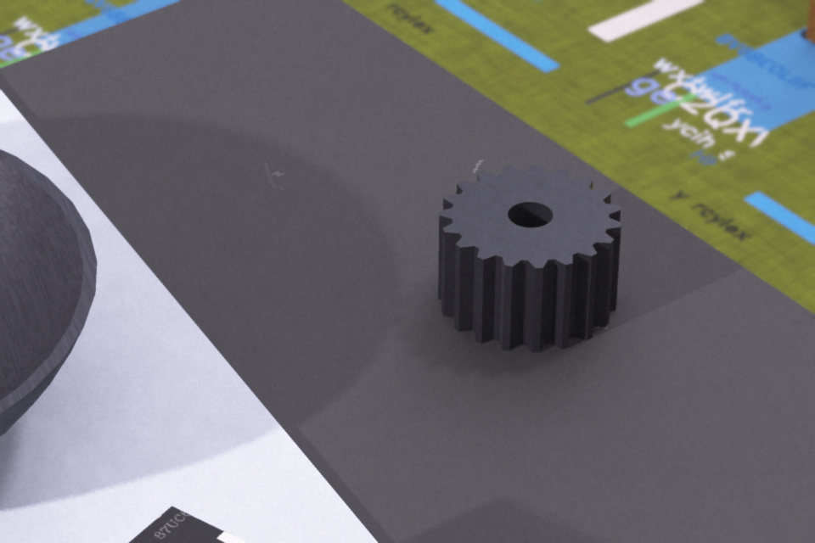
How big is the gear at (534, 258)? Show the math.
Actual size ≈ 4.1 cm
Endpoints: (439, 257), (619, 260)
Apparent size = √((619 - 439)² + (260 - 257)²) = 180 px
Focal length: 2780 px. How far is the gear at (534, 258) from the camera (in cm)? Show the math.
Distance = focal length × actual size / apparent size = 2780 × 4.1 / 180 = 63.3 cm
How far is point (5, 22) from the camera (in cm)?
231.7
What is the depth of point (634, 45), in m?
2.29
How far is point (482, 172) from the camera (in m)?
0.65
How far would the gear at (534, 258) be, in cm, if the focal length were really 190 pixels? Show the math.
Distance = focal length × actual size / apparent size = 190 × 4.1 / 180 = 4.3 cm
